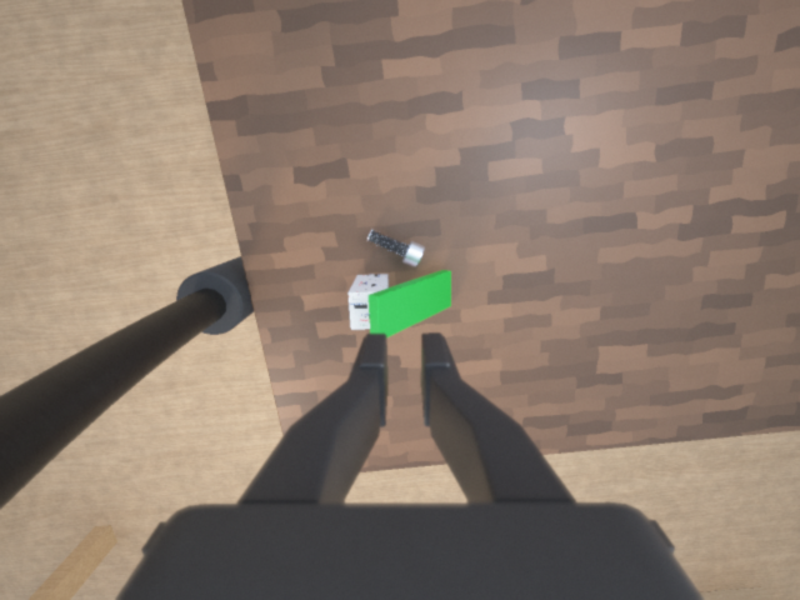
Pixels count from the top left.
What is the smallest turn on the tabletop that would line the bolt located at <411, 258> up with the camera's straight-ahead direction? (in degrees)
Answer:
65°
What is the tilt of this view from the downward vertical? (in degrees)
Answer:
16°
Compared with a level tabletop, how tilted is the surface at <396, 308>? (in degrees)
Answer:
52°
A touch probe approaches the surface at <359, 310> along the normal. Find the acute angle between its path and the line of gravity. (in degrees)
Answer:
0°
